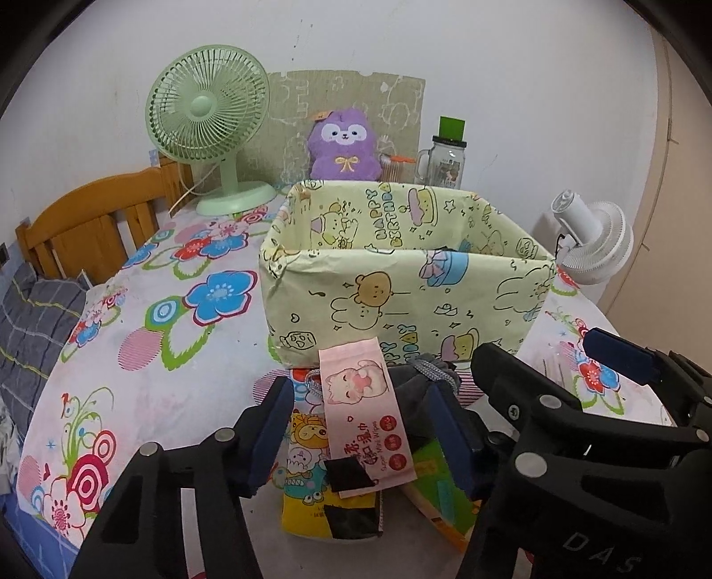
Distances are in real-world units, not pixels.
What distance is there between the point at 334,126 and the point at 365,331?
0.484m

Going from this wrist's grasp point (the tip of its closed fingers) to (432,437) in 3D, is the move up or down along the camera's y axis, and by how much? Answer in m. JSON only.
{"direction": "down", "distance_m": 0.035}

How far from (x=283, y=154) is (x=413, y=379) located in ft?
1.956

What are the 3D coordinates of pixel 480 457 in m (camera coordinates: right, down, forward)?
(0.034, 0.041, 0.063)

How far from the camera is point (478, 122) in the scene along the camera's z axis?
1.707 feet

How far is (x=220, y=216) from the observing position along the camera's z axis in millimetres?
432

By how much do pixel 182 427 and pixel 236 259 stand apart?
22.3 cm

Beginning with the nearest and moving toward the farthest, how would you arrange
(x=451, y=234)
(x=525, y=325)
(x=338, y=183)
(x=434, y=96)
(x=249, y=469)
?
1. (x=249, y=469)
2. (x=525, y=325)
3. (x=338, y=183)
4. (x=451, y=234)
5. (x=434, y=96)

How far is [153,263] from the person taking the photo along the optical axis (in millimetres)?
312

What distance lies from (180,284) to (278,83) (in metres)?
0.494

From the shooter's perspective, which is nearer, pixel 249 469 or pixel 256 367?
pixel 249 469

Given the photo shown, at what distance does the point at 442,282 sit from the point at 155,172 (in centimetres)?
69.7

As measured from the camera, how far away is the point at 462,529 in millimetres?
97

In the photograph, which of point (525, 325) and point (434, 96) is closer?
point (525, 325)

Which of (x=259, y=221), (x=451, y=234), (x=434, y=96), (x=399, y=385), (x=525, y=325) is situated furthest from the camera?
(x=434, y=96)

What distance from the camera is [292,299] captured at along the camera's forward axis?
5.70 inches

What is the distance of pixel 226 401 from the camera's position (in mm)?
172

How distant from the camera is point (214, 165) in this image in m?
0.524

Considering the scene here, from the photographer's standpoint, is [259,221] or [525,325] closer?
[525,325]

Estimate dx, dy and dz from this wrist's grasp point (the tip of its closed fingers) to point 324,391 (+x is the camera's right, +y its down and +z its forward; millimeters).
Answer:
(-19, 11, 20)

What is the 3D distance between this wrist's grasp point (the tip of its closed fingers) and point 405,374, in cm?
4.3

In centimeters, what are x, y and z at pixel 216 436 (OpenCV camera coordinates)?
(-4.2, 3.7, 6.8)

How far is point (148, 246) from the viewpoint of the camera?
0.355 meters

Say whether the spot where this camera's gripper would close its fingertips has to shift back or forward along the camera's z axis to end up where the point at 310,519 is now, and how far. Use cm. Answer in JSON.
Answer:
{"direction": "back", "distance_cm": 3.0}

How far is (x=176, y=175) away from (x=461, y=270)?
2.153ft

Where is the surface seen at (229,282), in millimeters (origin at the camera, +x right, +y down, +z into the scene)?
(-144, -33, 280)

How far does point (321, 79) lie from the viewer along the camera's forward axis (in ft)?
1.427
